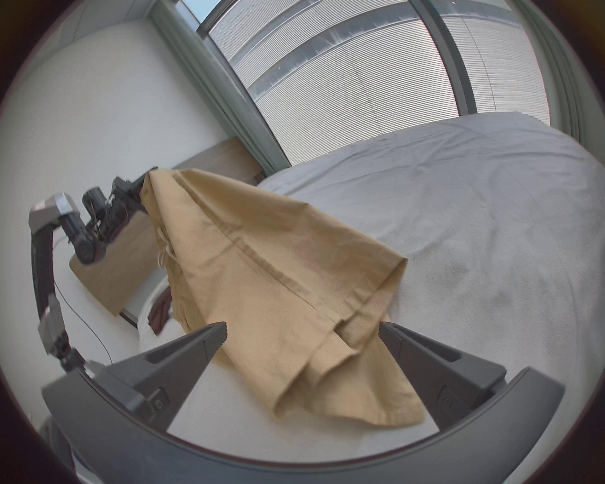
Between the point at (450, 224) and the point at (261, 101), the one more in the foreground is the point at (450, 224).
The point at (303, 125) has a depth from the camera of 1084 mm.
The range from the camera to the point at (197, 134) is 1008 mm.
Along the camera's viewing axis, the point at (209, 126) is 1086 mm out.
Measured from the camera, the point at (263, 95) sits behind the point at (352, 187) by 588 mm.
